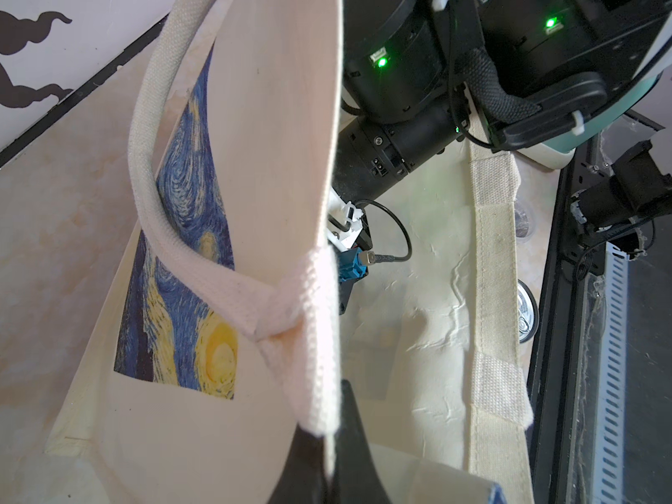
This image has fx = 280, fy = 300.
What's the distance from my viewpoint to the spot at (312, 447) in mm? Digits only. 68
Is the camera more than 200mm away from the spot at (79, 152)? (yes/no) yes
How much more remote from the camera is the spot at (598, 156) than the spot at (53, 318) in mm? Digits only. 257
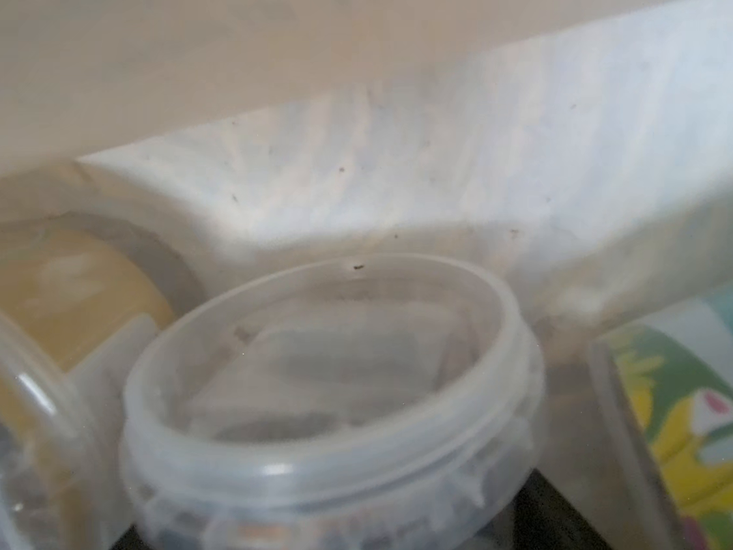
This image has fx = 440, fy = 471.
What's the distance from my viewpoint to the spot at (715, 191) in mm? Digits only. 87
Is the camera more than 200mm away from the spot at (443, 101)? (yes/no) no
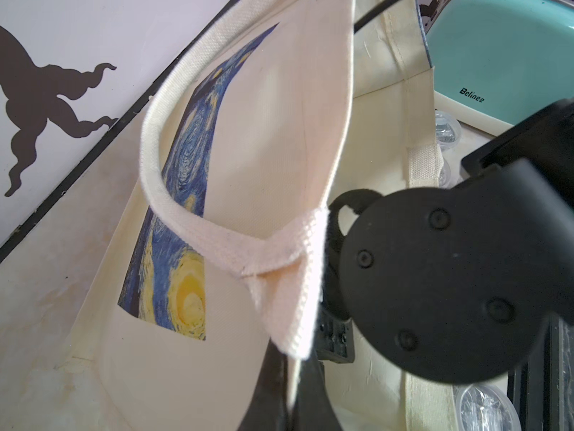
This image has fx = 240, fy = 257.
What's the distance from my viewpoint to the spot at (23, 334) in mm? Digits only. 312
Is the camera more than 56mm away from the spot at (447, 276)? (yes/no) yes
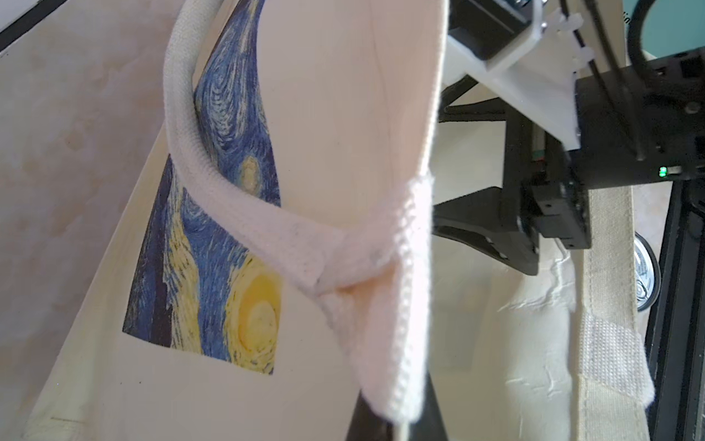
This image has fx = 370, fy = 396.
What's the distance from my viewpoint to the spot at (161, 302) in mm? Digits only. 216
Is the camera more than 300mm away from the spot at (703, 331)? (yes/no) yes
